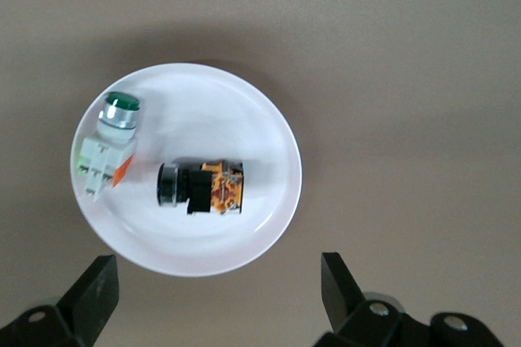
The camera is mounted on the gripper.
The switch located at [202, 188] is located 109 millimeters from the end effector's fingertips.
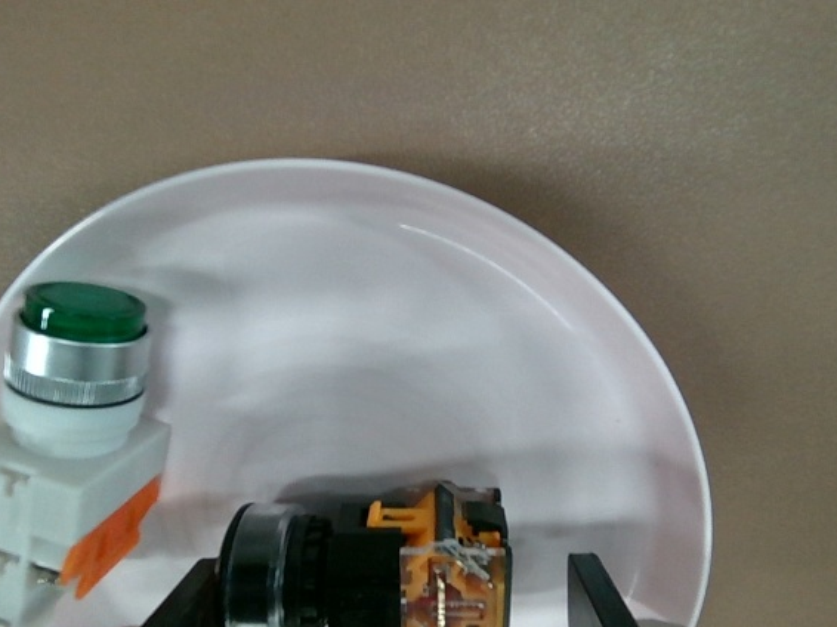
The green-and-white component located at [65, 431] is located 92 millimeters from the end effector's fingertips.
